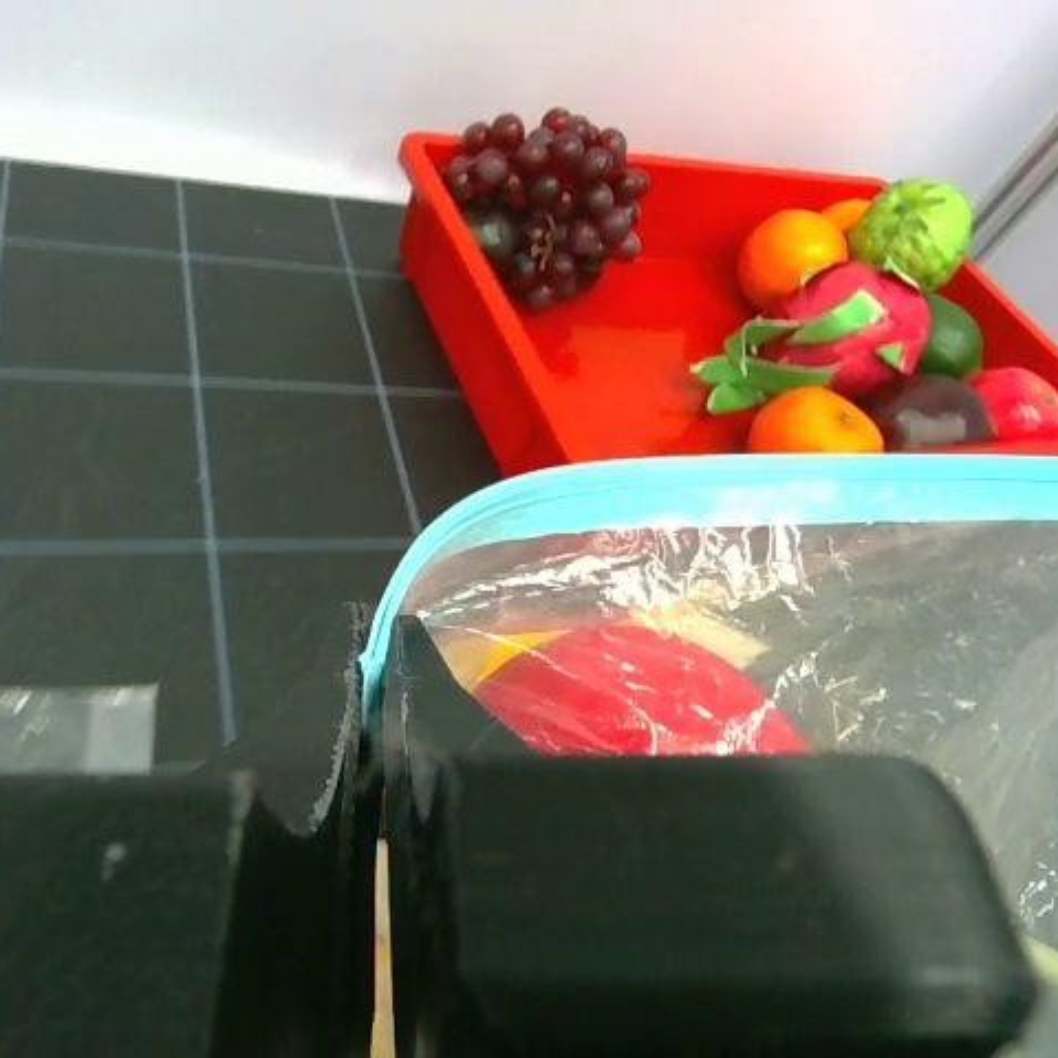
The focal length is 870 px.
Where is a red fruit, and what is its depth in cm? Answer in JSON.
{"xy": [1028, 408], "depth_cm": 54.2}
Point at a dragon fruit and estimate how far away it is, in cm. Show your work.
Position in the image: (847, 336)
Edge pixels: (709, 392), (922, 295)
Size in pixels = sqrt((922 - 709)^2 + (392 - 295)^2) = 234 px
Real size: about 14.8 cm
Depth = focal length * real size / size in pixels = 870 * 14.8 / 234 = 55.0 cm
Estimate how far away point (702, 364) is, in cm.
54.9
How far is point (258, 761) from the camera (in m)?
0.09
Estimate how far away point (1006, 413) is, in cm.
54.0
